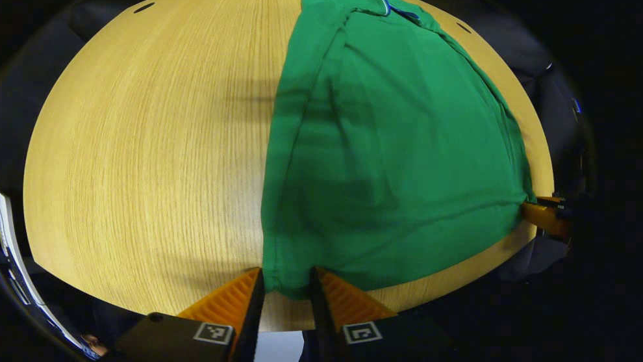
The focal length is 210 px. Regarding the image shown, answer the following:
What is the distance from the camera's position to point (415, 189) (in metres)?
0.16

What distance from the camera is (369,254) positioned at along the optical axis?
0.15 m

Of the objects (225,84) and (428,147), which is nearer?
(225,84)

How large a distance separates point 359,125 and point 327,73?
6.0 centimetres

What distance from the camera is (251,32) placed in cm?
14.0

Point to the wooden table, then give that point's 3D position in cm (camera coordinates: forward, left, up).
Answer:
(137,145), at (11.4, 14.4, 3.4)

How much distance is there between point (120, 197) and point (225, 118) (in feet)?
0.39

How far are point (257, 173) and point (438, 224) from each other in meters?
0.15

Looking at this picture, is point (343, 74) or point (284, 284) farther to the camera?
point (343, 74)

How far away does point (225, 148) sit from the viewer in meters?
0.13

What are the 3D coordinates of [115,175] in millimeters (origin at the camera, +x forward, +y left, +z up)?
(109, 170, 8)

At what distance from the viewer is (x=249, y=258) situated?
0.13 m

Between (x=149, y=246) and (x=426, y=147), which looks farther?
(x=426, y=147)

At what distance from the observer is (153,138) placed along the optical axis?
0.12 meters

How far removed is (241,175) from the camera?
0.13 m

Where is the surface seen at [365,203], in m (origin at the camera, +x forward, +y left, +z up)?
(0.143, -0.032, -0.017)

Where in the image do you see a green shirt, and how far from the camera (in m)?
[390, 145], 0.157 m

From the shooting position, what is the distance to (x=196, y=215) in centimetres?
12.2

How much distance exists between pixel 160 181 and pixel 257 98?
0.333ft
